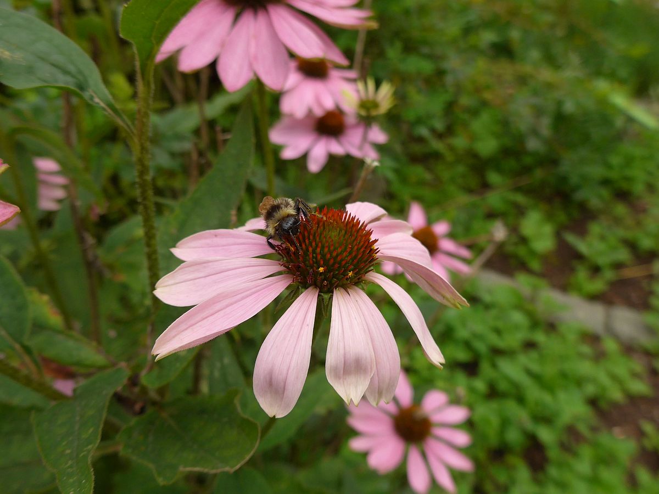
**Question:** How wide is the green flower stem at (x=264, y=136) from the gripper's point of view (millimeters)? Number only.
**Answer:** 4

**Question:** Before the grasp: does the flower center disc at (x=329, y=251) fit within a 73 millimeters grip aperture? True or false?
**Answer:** true

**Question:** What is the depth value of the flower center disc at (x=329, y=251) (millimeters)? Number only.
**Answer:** 187

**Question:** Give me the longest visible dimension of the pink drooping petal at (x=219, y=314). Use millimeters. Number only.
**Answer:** 43

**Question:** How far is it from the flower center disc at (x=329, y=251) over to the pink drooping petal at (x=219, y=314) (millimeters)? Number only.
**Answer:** 41

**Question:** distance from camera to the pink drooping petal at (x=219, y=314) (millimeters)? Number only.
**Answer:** 163

